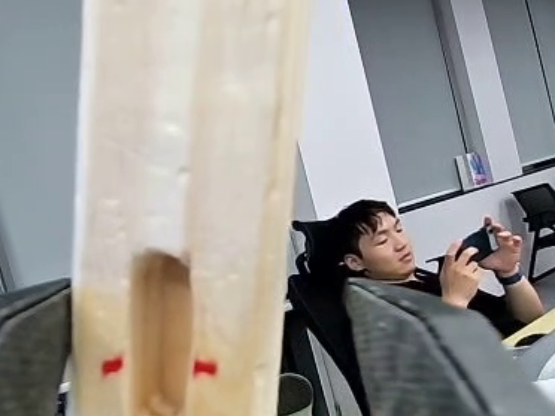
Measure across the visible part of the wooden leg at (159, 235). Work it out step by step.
Physical span: about 3.9 cm
Edges: (76, 232), (285, 240)
Apparent span = sqrt((285 - 76)^2 + (240 - 232)^2) = 209 px
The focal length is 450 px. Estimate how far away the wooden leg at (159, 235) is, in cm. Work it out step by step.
Depth = focal length * physical span / apparent span = 450 * 3.9 / 209 = 8.4 cm
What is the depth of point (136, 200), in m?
0.082
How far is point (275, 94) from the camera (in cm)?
7.8
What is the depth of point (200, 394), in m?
0.082
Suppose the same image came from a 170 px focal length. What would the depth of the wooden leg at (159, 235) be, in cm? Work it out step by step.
Depth = focal length * physical span / apparent span = 170 * 3.9 / 209 = 3.2 cm
